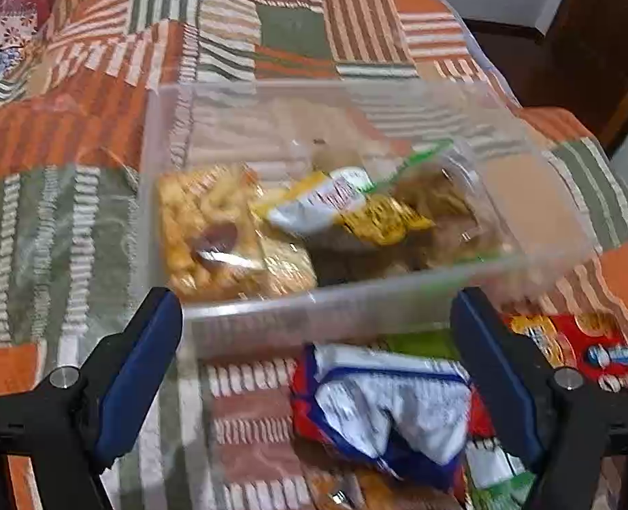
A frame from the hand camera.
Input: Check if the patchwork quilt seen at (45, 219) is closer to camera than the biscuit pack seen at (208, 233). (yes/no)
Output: no
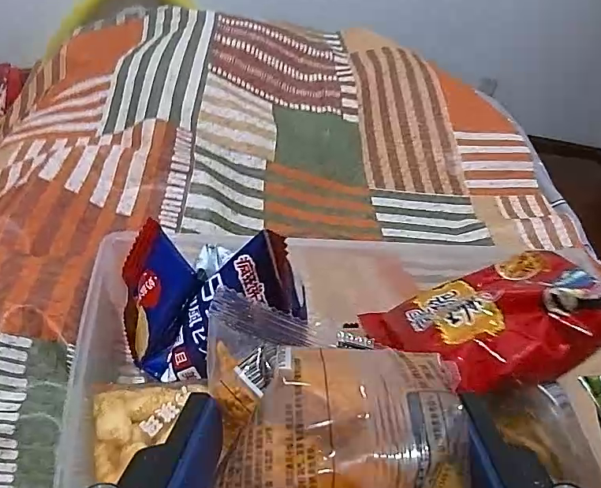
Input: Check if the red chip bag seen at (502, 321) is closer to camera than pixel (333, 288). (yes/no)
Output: yes
